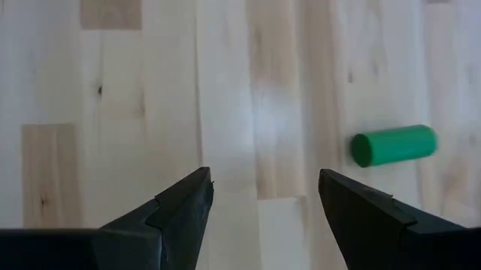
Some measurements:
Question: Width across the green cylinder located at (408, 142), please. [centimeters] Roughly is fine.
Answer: Somewhere near 3 centimeters.

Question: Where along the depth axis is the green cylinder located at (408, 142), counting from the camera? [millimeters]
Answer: Somewhere near 198 millimeters.

